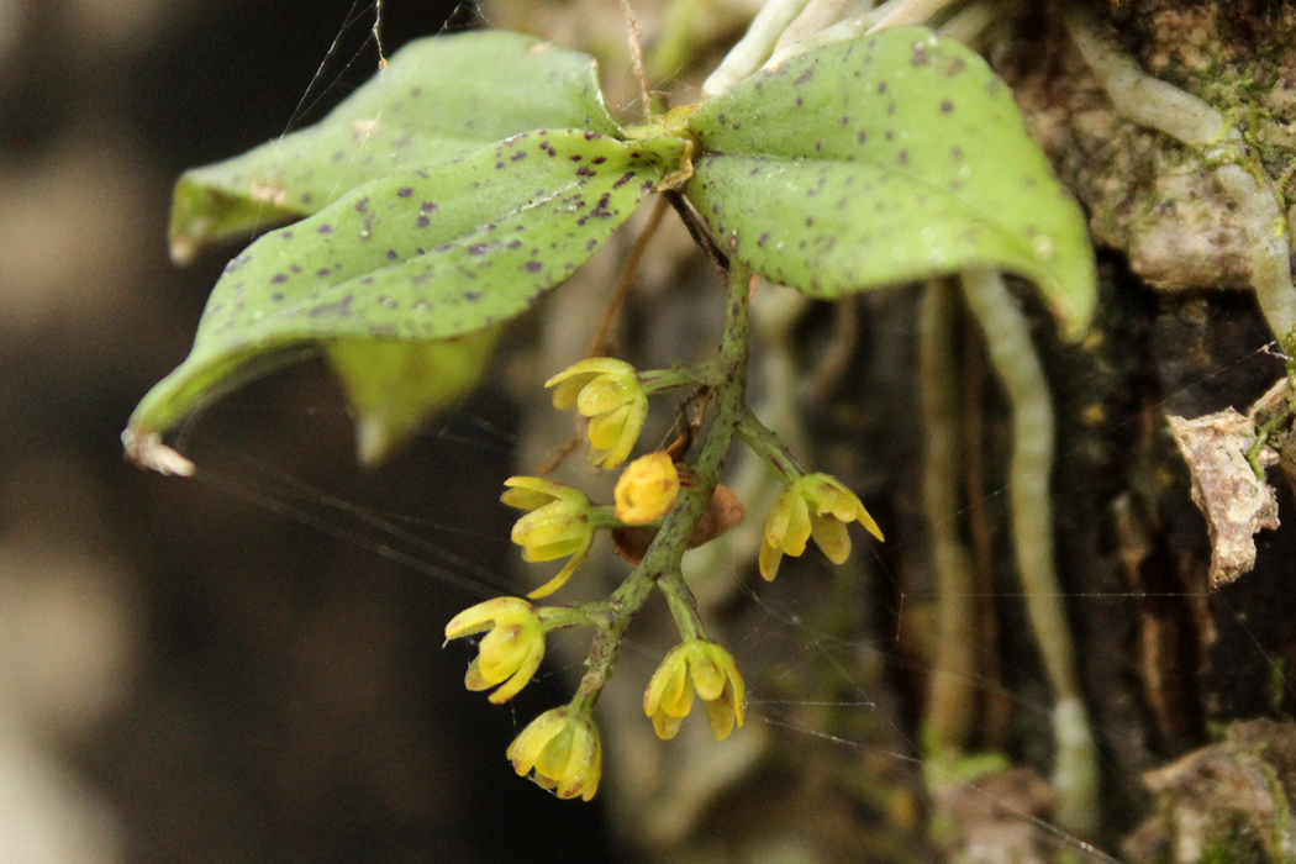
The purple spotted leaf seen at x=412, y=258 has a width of 8 millimeters.
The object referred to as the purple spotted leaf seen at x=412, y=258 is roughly 29 millimeters long.
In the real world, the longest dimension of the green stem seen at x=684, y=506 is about 24 millimeters.
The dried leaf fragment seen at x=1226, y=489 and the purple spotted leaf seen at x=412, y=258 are 41 millimeters apart.
